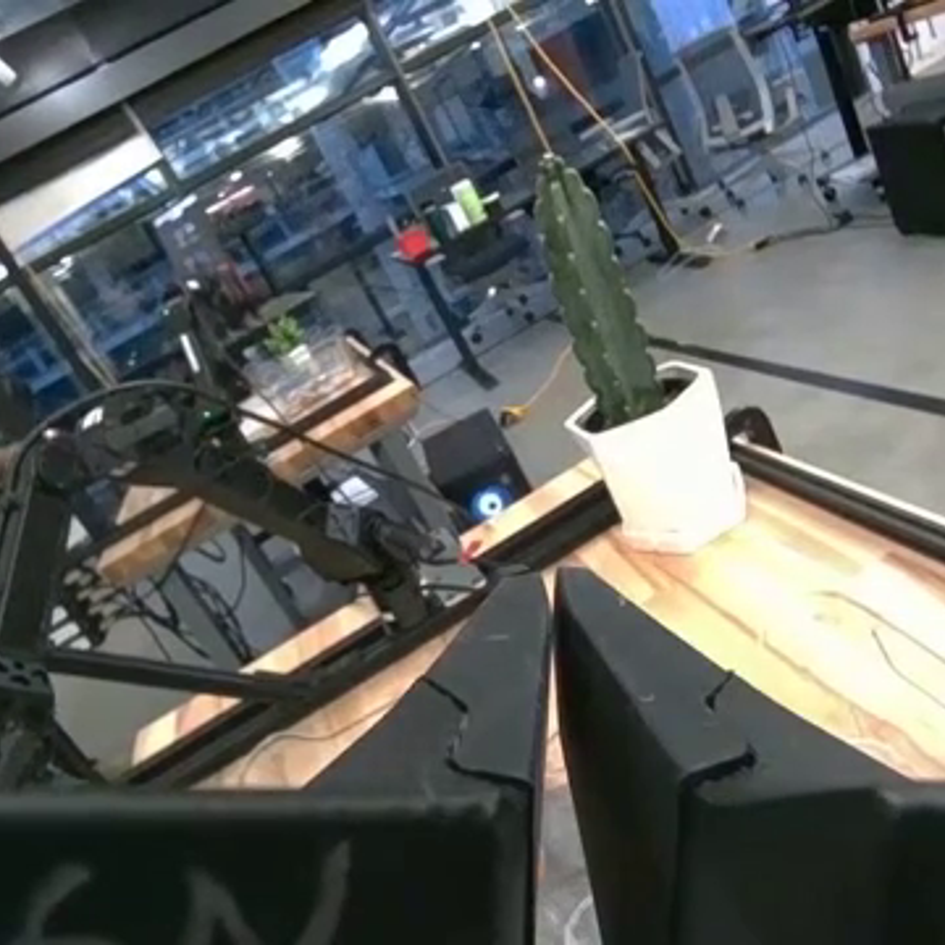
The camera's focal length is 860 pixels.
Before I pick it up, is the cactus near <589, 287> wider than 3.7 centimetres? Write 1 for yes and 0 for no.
1
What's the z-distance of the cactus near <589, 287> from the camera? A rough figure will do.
73 centimetres.
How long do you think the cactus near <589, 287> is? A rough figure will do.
24 centimetres.
